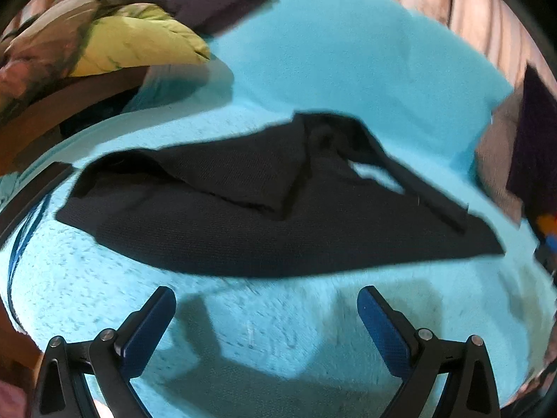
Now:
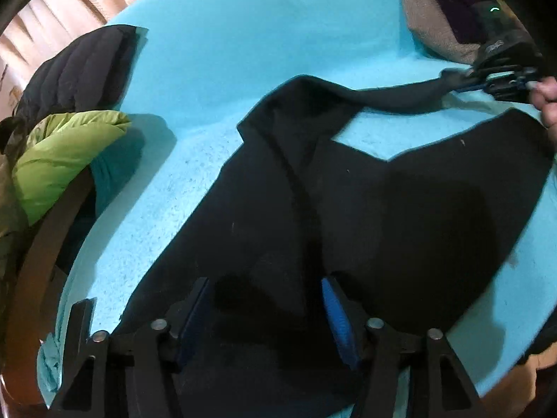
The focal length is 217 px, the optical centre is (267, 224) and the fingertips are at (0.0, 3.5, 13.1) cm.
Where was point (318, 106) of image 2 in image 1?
[353, 144]
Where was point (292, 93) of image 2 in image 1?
[344, 123]
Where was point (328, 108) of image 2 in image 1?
[359, 149]
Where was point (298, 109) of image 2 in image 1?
[340, 136]
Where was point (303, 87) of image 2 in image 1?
[353, 126]
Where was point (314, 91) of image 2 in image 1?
[357, 133]
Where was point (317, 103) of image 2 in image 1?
[353, 141]
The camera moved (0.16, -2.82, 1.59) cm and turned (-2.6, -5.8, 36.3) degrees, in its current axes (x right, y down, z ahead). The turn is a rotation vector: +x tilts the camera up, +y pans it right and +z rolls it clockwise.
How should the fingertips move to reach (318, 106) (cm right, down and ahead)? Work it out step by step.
Same point in image 1: (353, 144)
Lens distortion: too large to triangulate
Depth ≈ 25.5 cm
Right of the camera ≈ 6.9 cm
Down from the camera ≈ -15.8 cm
Offset = (right, down, depth) − fingertips = (6.9, -15.8, 25.5) − (0.0, 3.5, 13.1) = (6.9, -19.3, 12.4) cm
Is that point where the fingertips would close? no
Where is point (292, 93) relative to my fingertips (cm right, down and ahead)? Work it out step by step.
Same point in image 1: (344, 123)
Lens distortion: too large to triangulate
Depth ≈ 25.2 cm
Right of the camera ≈ 3.3 cm
Down from the camera ≈ -17.7 cm
Offset = (right, down, depth) − fingertips = (3.3, -17.7, 25.2) − (0.0, 3.5, 13.1) = (3.3, -21.2, 12.1) cm
Is that point where the fingertips would close? no
